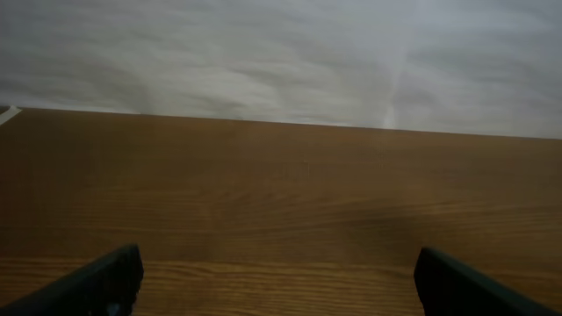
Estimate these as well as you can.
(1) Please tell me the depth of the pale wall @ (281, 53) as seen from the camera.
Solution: About 57.1cm.
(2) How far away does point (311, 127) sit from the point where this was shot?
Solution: About 63.6cm.
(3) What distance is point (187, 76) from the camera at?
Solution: About 59.0cm.
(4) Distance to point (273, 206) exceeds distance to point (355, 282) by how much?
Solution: About 9.7cm.
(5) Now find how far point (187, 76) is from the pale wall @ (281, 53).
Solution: About 20.0cm.
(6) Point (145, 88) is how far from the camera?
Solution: About 60.1cm.
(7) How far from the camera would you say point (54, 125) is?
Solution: About 55.9cm.
